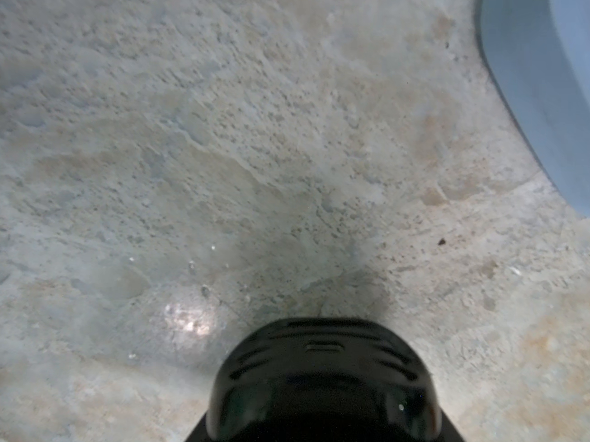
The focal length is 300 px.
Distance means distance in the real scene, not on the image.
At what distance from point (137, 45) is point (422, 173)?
0.095 meters

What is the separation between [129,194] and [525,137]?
132 mm

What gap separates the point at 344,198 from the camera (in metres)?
0.102

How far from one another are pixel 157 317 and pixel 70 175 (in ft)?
0.162

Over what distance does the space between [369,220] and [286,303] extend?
0.040 meters

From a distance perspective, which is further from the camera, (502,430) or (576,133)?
(502,430)

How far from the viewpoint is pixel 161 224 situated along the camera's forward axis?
103 millimetres

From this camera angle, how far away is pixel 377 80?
0.319ft

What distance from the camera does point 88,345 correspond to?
0.109 meters

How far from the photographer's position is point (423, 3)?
0.094m

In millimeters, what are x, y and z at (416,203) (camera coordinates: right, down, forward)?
(42, -5, 102)

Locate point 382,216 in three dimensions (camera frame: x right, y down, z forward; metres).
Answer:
(0.031, -0.001, 0.103)

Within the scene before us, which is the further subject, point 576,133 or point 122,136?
point 122,136

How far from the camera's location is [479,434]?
0.115 metres

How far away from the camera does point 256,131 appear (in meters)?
0.100

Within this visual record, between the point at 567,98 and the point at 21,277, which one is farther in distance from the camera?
the point at 21,277

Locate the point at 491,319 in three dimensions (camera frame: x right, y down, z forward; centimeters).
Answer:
(7.6, 3.6, 10.8)

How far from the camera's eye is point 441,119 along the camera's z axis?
0.099 m

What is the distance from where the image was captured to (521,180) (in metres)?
0.101

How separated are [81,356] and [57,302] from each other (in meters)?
0.019

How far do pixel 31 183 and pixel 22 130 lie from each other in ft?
0.047
